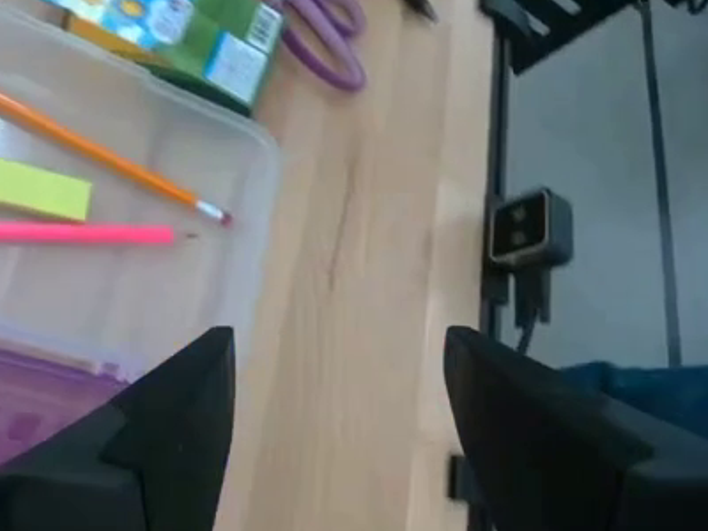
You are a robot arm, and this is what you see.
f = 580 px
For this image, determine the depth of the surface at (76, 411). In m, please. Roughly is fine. 0.23
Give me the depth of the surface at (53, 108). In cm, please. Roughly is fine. 25
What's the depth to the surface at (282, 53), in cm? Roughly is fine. 35
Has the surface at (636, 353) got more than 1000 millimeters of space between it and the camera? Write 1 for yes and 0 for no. 1
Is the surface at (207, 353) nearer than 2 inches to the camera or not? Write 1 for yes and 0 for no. 0
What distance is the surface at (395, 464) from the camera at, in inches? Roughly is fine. 12
